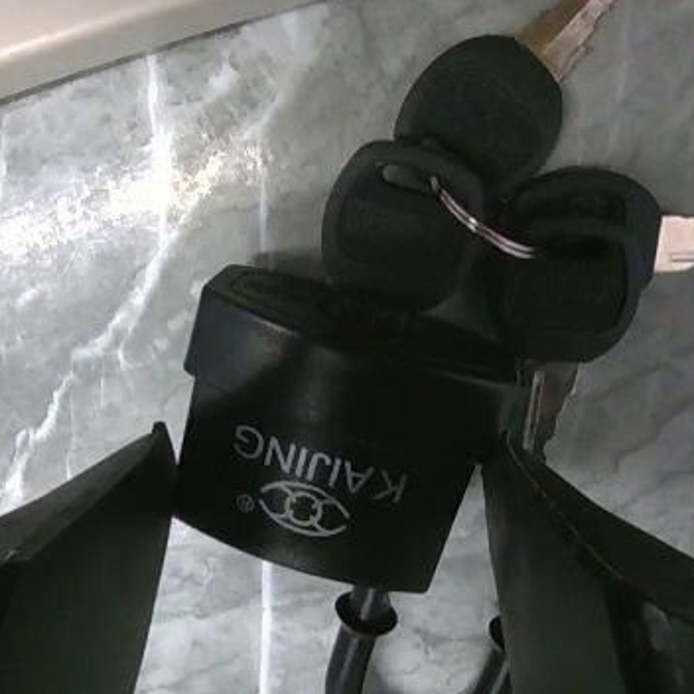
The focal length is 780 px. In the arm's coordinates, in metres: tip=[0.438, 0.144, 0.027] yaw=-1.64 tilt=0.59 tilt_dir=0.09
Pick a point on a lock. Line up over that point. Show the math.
Lock: pixel (344, 415)
Where the gripper would land: (327, 446)
Error right in the picture: about 0.006 m
Error up in the picture: about 0.014 m
Picture right, in the arm's axes = (cos(yaw), sin(yaw)) = (cos(-1.64), sin(-1.64)) = (-0.069, -0.998)
Picture up, in the arm's axes = (-sin(yaw), cos(yaw)) = (0.998, -0.069)
Move = error right * picture right + error up * picture up = 0.006 * (-0.069, -0.998) + 0.014 * (0.998, -0.069) = (0.014, -0.007) m
Target = tip + move = (0.438, 0.144) + (0.014, -0.007) = (0.452, 0.137) m
Distance to move = sqrt(0.014^2 + (-0.007)^2) = 0.016 m
Lined up before the move (within 0.02 m)? 0.016 < 0.02, so yes
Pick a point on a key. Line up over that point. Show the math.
Key: pixel (395, 247)
Where the gripper would land: (327, 446)
Error right in the picture: about 0.013 m
Error up in the picture: about 0.040 m
Picture right, in the arm's axes = (cos(yaw), sin(yaw)) = (cos(-1.64), sin(-1.64)) = (-0.069, -0.998)
Picture up, in the arm's axes = (-sin(yaw), cos(yaw)) = (0.998, -0.069)
Move = error right * picture right + error up * picture up = 0.013 * (-0.069, -0.998) + 0.040 * (0.998, -0.069) = (0.039, -0.016) m
Target = tip + move = (0.438, 0.144) + (0.039, -0.016) = (0.477, 0.128) m
Distance to move = sqrt(0.039^2 + (-0.016)^2) = 0.042 m
Lined up before the move (within 0.02 m)? 0.042 >= 0.02, so no
